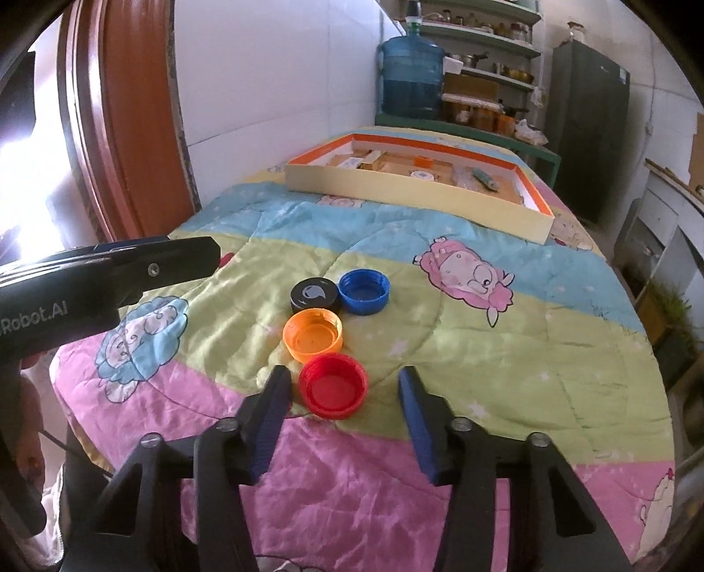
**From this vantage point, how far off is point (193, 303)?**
6.5 inches.

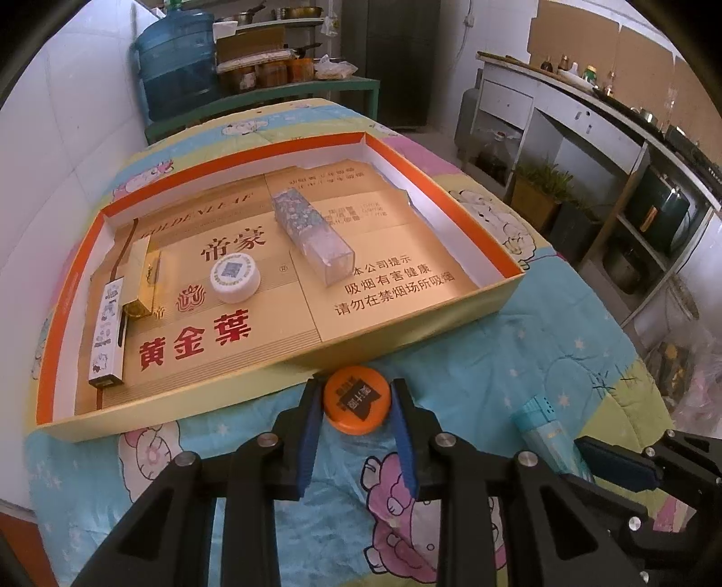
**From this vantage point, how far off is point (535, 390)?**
5.1 inches.

